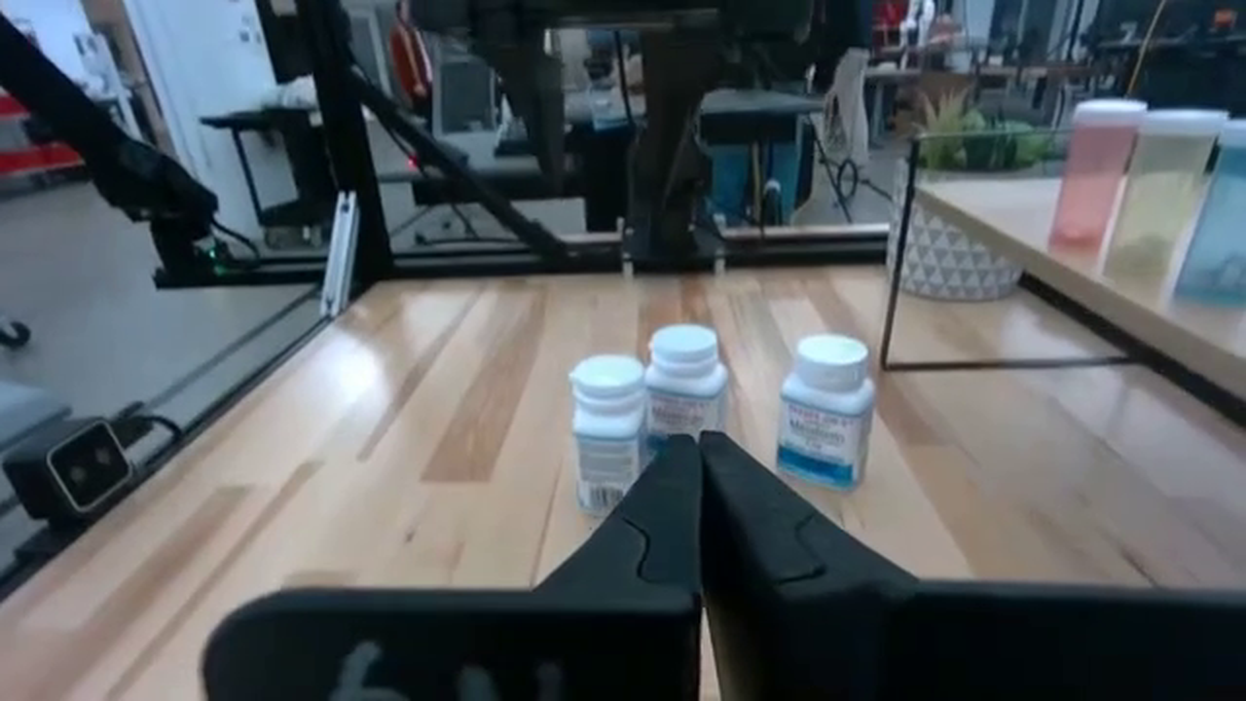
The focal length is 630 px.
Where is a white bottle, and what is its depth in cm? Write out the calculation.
Position in the image: (828, 386)
Edges: (816, 482), (836, 335)
Size in pixels = √((836 - 816)² + (482 - 335)²) = 148 px
Physical size ≈ 8.8 cm
Distance from the camera = focal length · physical size / size in pixels = 630 · 8.8 / 148 = 37.5 cm
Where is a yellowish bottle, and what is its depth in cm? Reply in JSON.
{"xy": [1178, 133], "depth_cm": 24.6}
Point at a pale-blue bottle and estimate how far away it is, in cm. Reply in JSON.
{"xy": [1213, 271], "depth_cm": 23.6}
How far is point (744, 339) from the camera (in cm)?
57.2
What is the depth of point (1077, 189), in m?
0.301
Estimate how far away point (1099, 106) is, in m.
0.292
